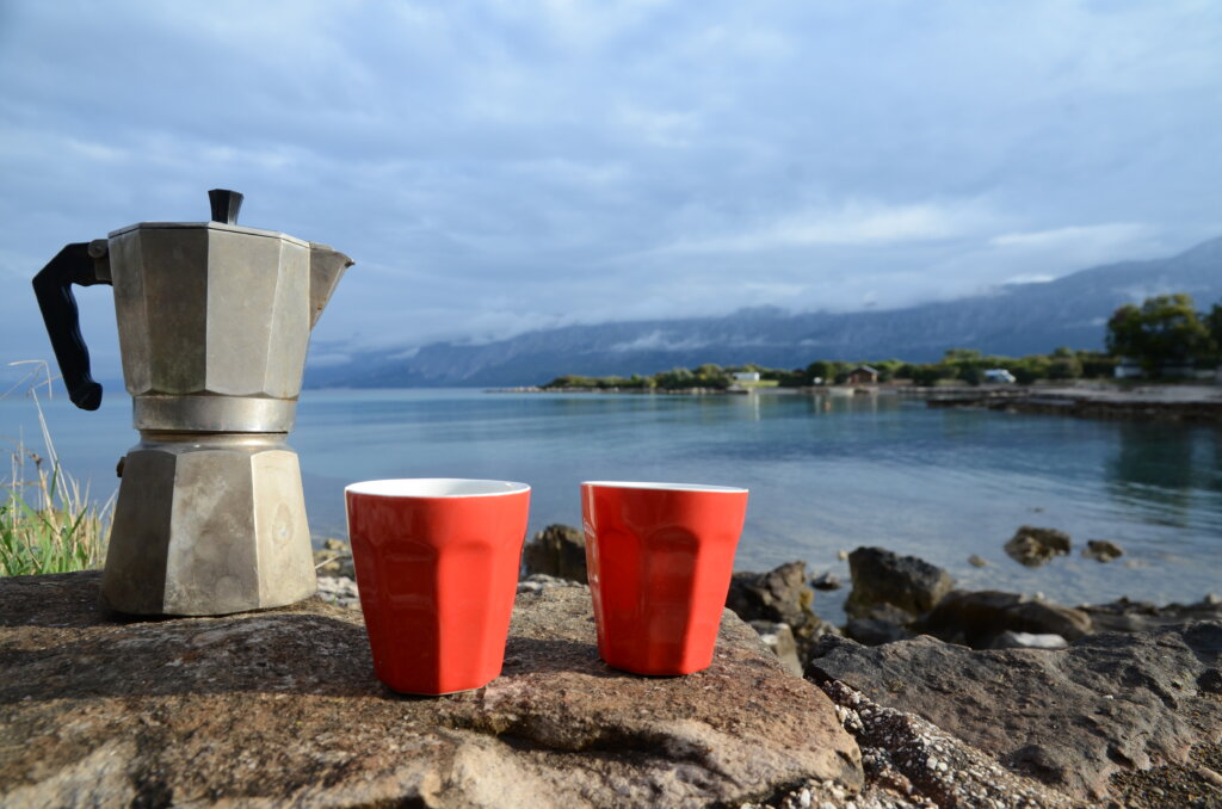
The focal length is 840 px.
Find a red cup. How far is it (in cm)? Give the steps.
Location: (437, 575)
Endpoints: (437, 477), (437, 693)
Apparent size = 693 - 477 = 216 px
Physical size ≈ 7.8 cm
Depth = focal length × physical size / apparent size = 840 × 7.8 / 216 = 30.3 cm
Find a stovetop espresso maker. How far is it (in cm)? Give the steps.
Location: (199, 406)
Endpoints: (210, 193), (214, 611)
Apparent size = √((214 - 210)² + (611 - 193)²) = 418 px
Physical size ≈ 21.5 cm
Depth = focal length × physical size / apparent size = 840 × 21.5 / 418 = 43.2 cm
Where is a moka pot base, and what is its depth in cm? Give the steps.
Location: (209, 525)
Endpoints: (106, 557), (302, 496)
Apparent size = √((302 - 106)² + (557 - 496)²) = 205 px
Physical size ≈ 10.5 cm
Depth = focal length × physical size / apparent size = 840 × 10.5 / 205 = 43.0 cm
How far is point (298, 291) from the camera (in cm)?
46.2
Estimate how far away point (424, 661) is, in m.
0.310
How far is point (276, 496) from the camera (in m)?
0.448
